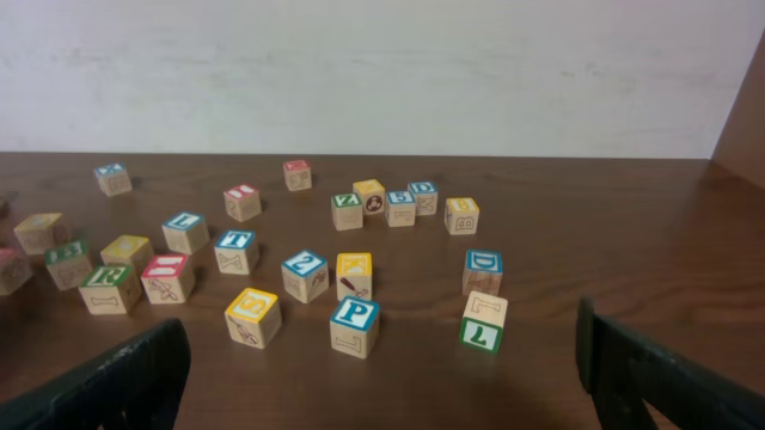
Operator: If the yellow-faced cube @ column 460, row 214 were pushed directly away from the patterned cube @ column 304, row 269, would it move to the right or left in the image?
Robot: right
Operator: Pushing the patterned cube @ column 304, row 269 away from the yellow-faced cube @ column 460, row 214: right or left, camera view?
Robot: left
